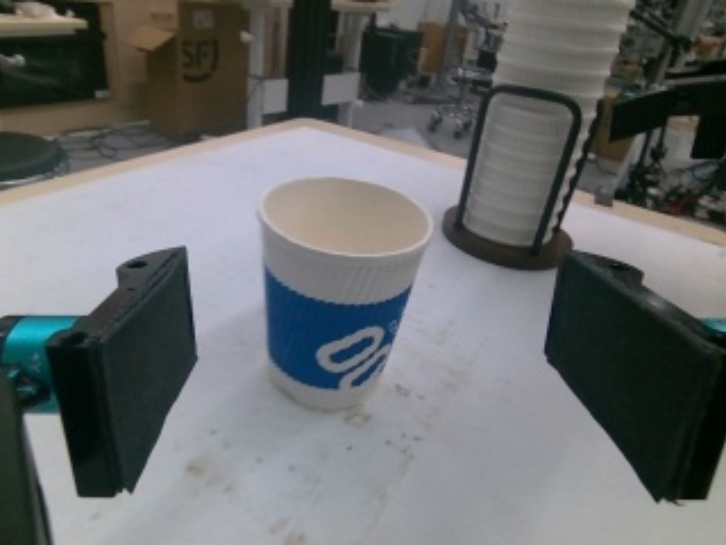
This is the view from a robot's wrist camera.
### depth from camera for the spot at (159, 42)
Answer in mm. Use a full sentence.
Measured from the camera, the spot at (159, 42) is 2216 millimetres away.

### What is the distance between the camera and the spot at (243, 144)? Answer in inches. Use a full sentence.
From where the picture was taken, the spot at (243, 144) is about 22.5 inches away.

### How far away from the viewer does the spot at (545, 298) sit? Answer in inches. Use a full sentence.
The range from the camera to the spot at (545, 298) is 14.1 inches.

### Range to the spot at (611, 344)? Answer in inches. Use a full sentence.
The spot at (611, 344) is at a depth of 3.2 inches.

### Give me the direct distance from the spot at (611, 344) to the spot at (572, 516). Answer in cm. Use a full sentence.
The straight-line distance between the spot at (611, 344) and the spot at (572, 516) is 16.0 centimetres.

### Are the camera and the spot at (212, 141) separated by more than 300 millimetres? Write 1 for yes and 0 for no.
1

